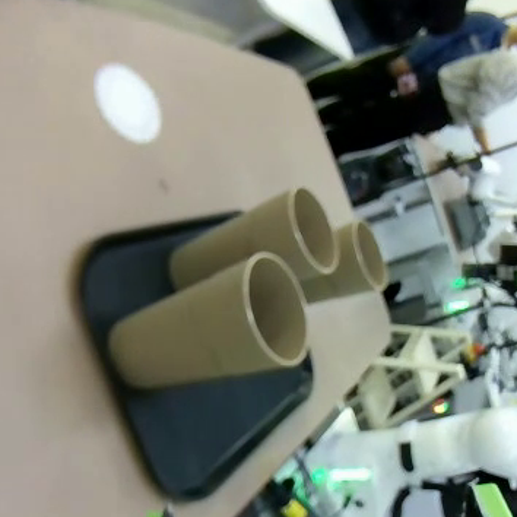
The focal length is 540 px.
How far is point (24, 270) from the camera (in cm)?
39.7
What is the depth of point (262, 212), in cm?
48.4
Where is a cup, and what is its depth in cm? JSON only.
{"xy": [237, 323], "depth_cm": 36.7}
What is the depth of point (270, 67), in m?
0.93
